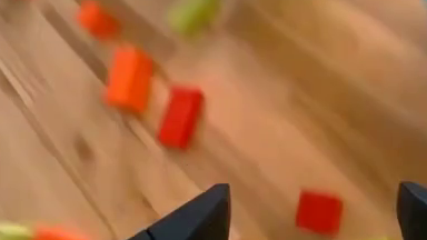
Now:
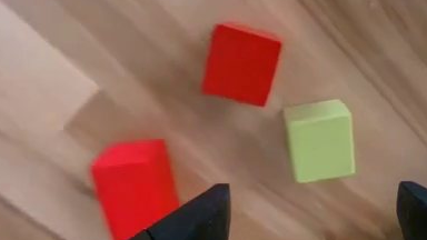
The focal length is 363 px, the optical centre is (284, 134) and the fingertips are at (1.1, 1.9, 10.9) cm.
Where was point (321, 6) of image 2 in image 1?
[364, 182]
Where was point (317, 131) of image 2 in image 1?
out of view
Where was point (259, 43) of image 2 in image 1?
[324, 197]
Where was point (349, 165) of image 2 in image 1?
out of view
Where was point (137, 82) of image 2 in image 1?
[264, 236]
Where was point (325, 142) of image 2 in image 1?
out of view
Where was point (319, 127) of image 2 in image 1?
out of view
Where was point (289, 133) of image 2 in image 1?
out of view
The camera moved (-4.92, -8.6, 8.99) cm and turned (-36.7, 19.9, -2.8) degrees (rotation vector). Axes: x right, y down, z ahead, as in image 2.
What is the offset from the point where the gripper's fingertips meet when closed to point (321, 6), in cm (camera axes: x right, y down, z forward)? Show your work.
Same point in image 1: (364, 182)
Lens distortion: small
With the camera's turn undone = (364, 182) rotated by (36.7, -19.9, 2.8) degrees = (237, -69)
Disparity in x = 237 - 321 = -84 px
Pixels from centre = 237 - 284 = -47 px
Depth = (focal length * move right - pixels from centre * move ahead) / disparity = (363 * (-4.92) - (-47) * 8.99) / (-84) = (-1785.96 - (-422.53)) / (-84) = -1363.43 / (-84) = 16.2 cm
Right of the camera = (x - centre x) * depth / focal length = (321 - 284) * 16.2 / 363 = 1.7 cm
Down from the camera = (y - centre y) * depth / focal length = (6 - 134) * 16.2 / 363 = -5.7 cm
From the fingertips = (right, down, depth) - fingertips = (1.7, -5.7, 16.2) - (1.1, 1.9, 10.9) = (0.6, -7.6, 5.3) cm
Between the fingers? no
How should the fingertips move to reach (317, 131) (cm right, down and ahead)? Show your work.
Same point in image 1: out of view, so can't triangulate
Depth: about 16.1 cm
Right of the camera = (x - centre x) * depth / focal length = (317 - 284) * 16.1 / 363 = 1.5 cm
Down from the camera = (y - centre y) * depth / focal length = (131 - 134) * 16.1 / 363 = -0.1 cm
From the fingertips = (right, down, depth) - fingertips = (1.5, -0.1, 16.1) - (1.1, 1.9, 10.9) = (0.4, -2.0, 5.2) cm
Between the fingers? no
